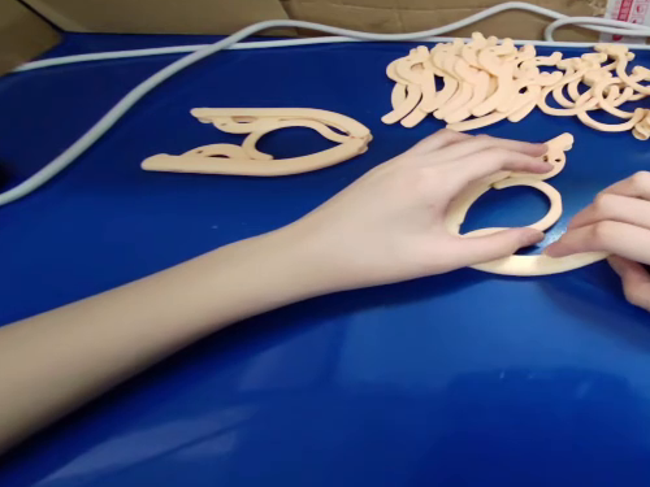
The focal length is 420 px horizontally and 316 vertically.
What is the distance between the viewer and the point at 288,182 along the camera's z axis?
11.48 inches

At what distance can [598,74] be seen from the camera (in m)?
0.245

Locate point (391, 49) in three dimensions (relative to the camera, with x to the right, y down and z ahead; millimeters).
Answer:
(42, -215, 338)

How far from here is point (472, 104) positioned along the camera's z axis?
266 millimetres

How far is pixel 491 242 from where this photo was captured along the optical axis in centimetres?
19.9

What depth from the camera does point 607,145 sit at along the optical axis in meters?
0.226

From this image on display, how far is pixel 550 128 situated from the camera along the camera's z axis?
0.820 feet

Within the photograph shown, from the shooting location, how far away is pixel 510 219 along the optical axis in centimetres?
22.8

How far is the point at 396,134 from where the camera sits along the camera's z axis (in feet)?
0.934

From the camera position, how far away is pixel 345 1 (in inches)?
13.59
